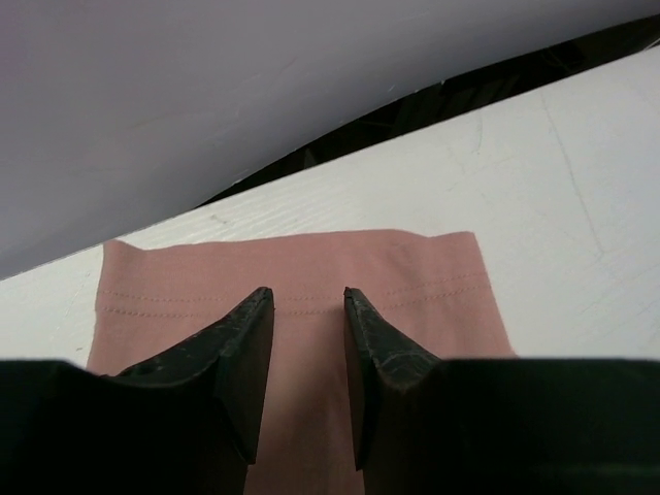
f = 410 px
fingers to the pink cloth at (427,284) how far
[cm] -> approx 5.7cm
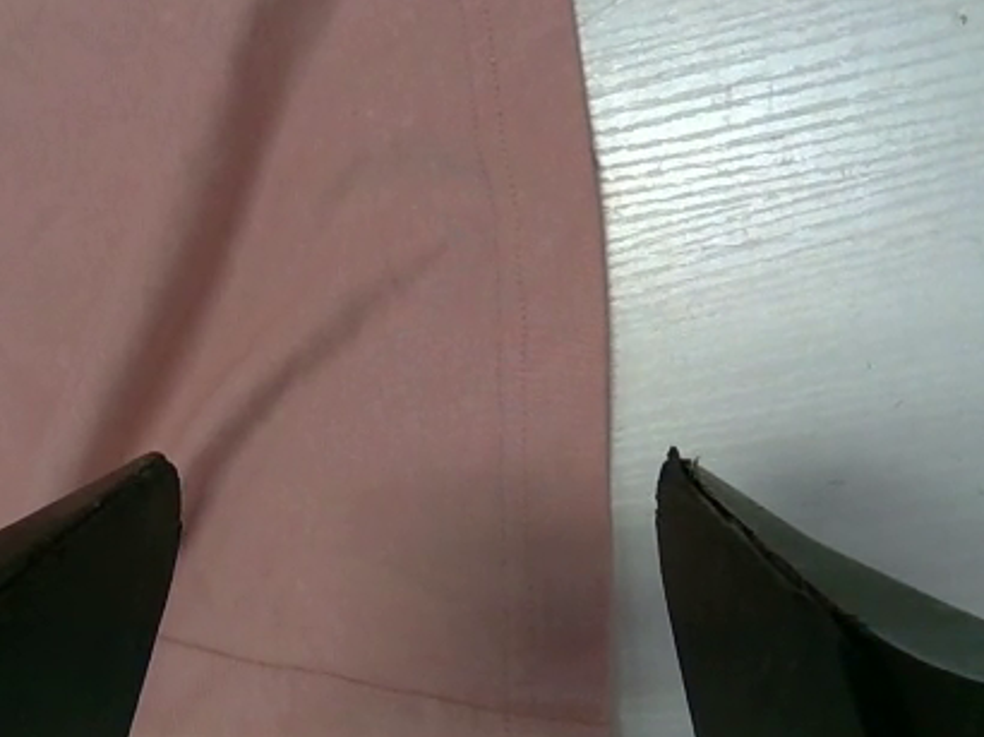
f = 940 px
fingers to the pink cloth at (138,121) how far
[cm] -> approx 15.7cm
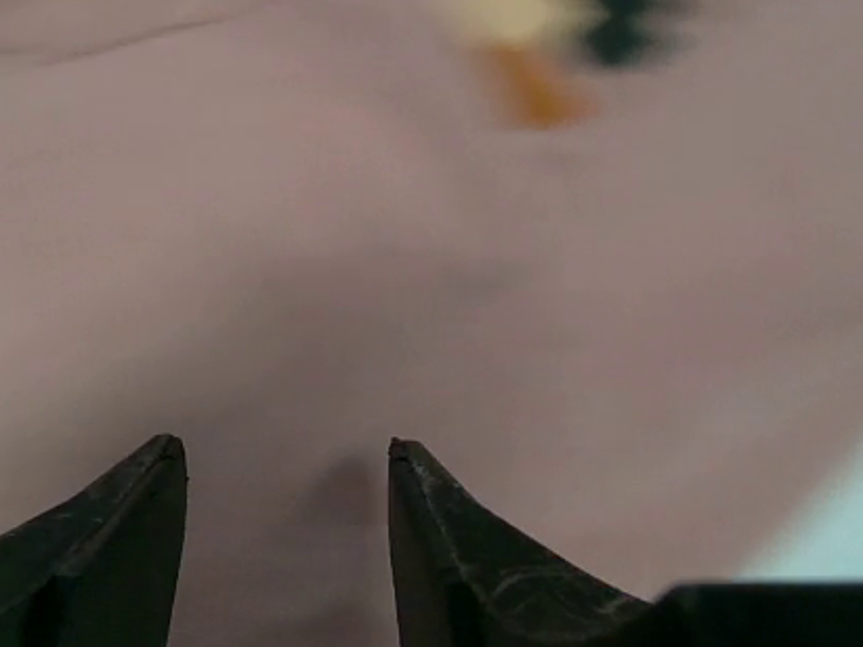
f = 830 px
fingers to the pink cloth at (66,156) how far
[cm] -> approx 8.0cm
